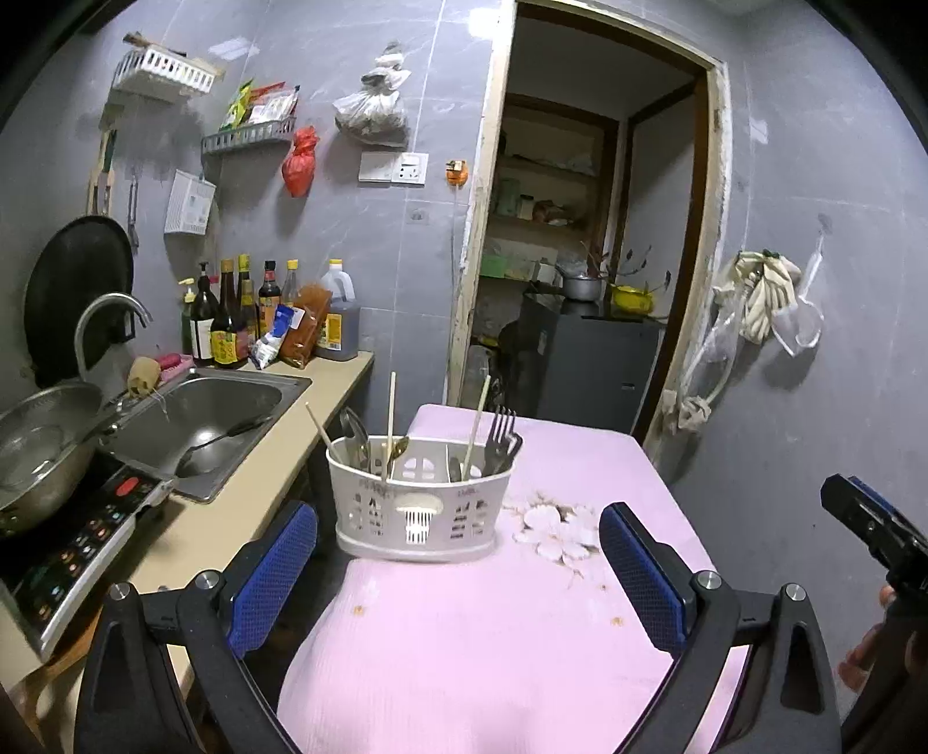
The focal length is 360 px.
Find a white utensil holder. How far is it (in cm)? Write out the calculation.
Location: (420, 517)
Edges: (334, 494), (501, 504)
Span in the image = √((501 - 334)² + (504 - 494)²) = 167 px
True span ≈ 17.3 cm
Depth = focal length · true span / span in the image = 360 · 17.3 / 167 = 37.3 cm
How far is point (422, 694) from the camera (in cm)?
22.8
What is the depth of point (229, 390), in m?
0.71
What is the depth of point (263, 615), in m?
0.07
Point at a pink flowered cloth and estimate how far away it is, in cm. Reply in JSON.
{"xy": [520, 650], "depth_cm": 27.9}
